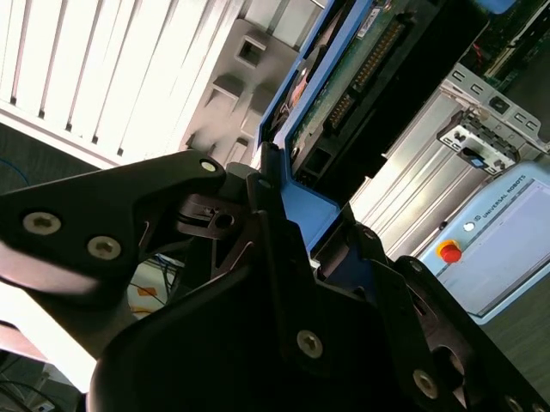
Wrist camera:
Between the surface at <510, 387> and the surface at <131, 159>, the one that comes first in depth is the surface at <510, 387>.
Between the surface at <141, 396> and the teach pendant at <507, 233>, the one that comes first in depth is the surface at <141, 396>.
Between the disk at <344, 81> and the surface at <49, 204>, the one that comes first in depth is the surface at <49, 204>.
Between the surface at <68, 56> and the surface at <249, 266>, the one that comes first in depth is the surface at <249, 266>.
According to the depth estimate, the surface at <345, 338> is 78 millimeters from the camera.
